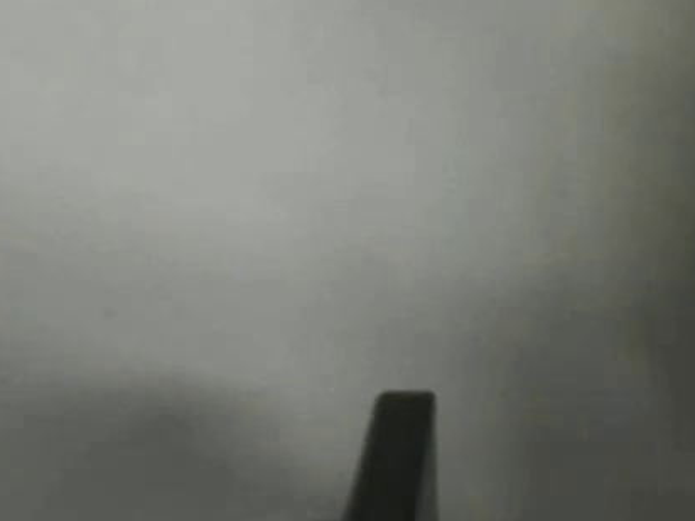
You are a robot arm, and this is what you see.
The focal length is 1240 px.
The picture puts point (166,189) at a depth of 19.2 cm.
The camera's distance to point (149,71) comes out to 18.6 cm.
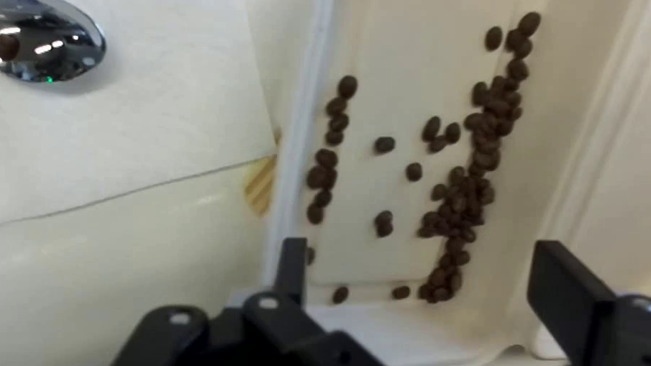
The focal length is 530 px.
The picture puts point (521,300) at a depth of 28.5 cm.
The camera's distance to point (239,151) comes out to 25.4 cm.
